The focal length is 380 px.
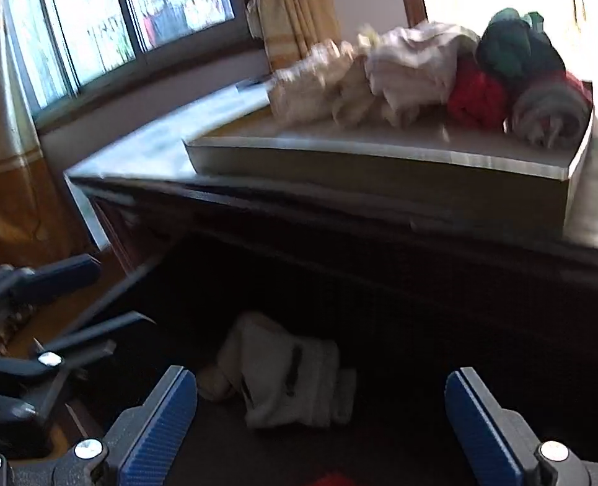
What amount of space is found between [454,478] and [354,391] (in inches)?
3.93

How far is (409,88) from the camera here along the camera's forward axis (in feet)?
0.885

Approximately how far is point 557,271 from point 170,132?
20.55 inches

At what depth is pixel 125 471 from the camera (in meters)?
0.064

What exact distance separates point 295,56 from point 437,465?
1.235 m

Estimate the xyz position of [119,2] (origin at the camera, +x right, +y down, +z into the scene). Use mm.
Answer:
(-848, -1133, 1368)

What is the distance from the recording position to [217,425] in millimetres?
275

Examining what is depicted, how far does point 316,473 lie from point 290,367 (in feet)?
0.264

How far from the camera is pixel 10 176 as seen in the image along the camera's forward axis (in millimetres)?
1550

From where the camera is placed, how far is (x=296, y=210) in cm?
24.2

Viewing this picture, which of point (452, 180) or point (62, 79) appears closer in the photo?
point (452, 180)

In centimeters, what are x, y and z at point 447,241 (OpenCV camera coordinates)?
(7.2, -0.1, 17.6)

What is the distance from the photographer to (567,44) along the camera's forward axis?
2.018m

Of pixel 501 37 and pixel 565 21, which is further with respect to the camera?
pixel 565 21

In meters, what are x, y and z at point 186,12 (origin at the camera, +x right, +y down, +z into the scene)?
(-0.496, -1.002, 1.375)

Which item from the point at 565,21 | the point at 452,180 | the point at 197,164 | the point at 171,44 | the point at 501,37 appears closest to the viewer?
the point at 452,180

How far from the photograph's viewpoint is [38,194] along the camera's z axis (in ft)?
5.666

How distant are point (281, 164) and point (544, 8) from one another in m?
2.992

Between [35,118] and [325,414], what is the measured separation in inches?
95.71

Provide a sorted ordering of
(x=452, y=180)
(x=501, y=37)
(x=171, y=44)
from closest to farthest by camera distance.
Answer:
(x=452, y=180) < (x=501, y=37) < (x=171, y=44)

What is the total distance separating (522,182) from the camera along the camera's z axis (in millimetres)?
148

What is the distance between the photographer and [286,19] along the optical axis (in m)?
1.110
